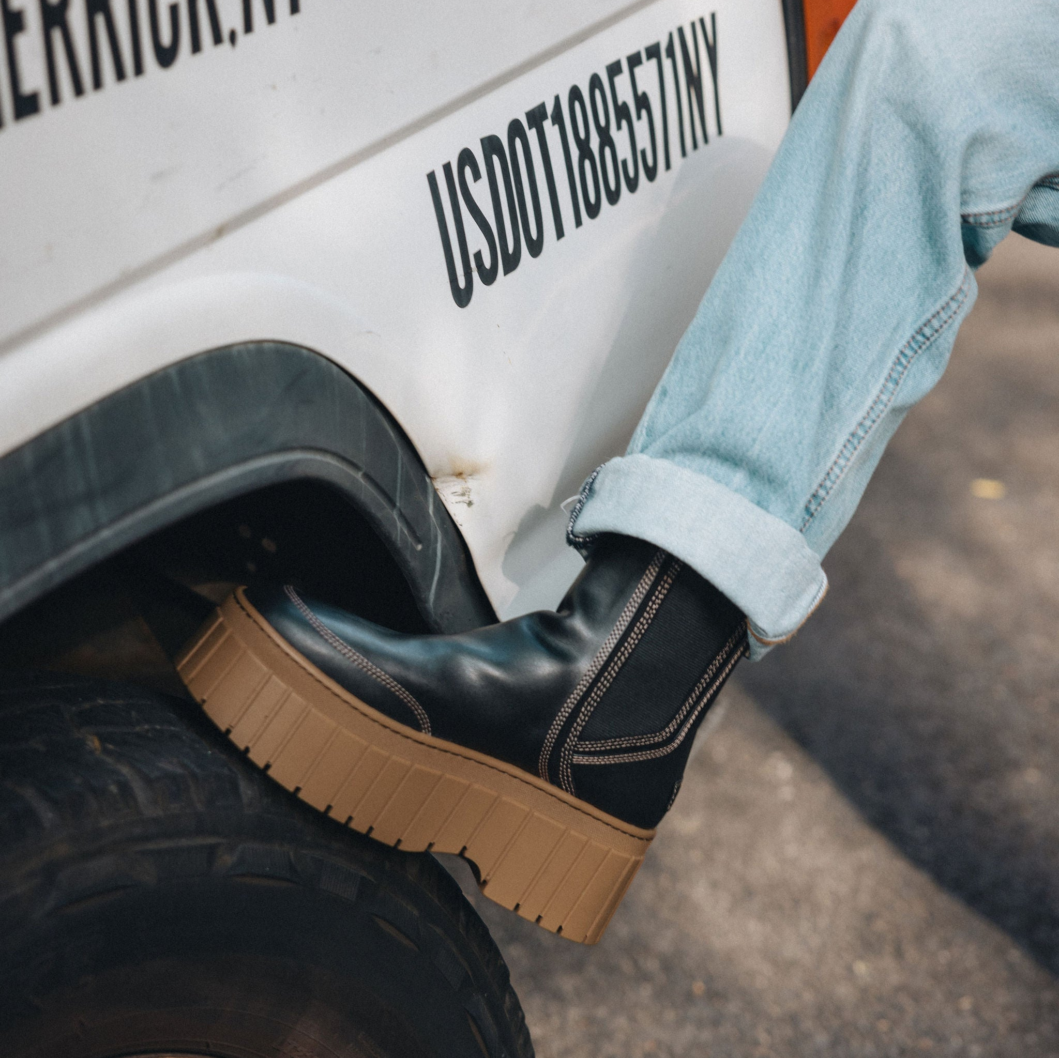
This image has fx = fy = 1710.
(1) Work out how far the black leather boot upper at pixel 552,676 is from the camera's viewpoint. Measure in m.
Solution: 0.972 metres
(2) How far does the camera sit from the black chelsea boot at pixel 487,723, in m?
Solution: 0.967 metres
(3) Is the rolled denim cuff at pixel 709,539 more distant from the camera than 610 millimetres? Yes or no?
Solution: yes
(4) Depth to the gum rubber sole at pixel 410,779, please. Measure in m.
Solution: 0.949 metres
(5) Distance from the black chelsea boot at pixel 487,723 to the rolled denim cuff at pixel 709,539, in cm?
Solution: 16.2 centimetres
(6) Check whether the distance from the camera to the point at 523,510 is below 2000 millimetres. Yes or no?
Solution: yes
